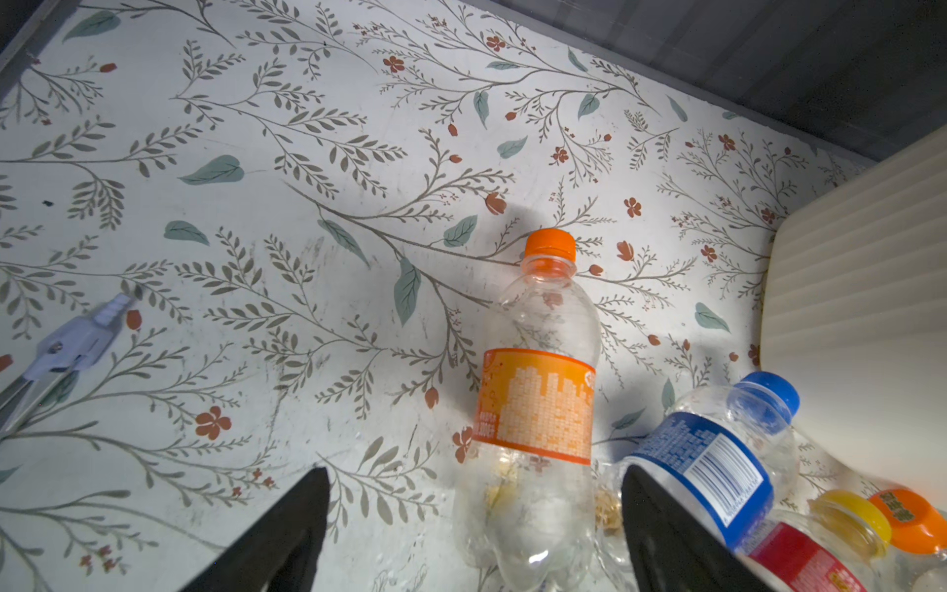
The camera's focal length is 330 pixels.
### Based on this wrist cam shot, is the orange-capped bottle seen at 530,364 left of where the TCP is now? Return JSON.
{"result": false}

### By how much should the gripper move forward to bring its tips level with the orange-capped bottle seen at 530,364, in cm? Return JSON.
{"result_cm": 6.3}

